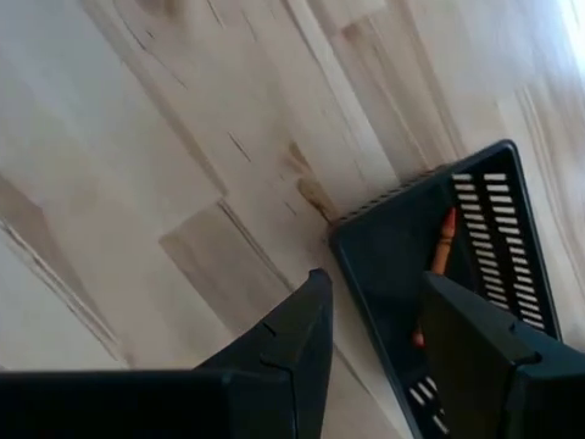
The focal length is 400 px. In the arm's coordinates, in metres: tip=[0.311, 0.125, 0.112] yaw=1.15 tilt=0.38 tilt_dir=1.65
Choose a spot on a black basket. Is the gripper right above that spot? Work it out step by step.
Black basket: pixel (384, 237)
Spot straight below the gripper: (291, 215)
Offset right in the picture ≈ 0.058 m
Offset up in the picture ≈ -0.017 m
Picture right, in the arm's axes = (cos(yaw), sin(yaw)) = (cos(1.15), sin(1.15)) = (0.408, 0.913)
Picture up, in the arm's axes = (-sin(yaw), cos(yaw)) = (-0.913, 0.408)
Move = offset right × picture right + offset up × picture up = 0.058 × (0.408, 0.913) + (-0.017) × (-0.913, 0.408) = (0.039, 0.046) m
Goal = tip + move = (0.311, 0.125) + (0.039, 0.046) = (0.350, 0.171) m
Distance to move = √(0.039² + 0.046²) = 0.060 m
Lined up (within 0.02 m)? 0.060 ≥ 0.02, so no
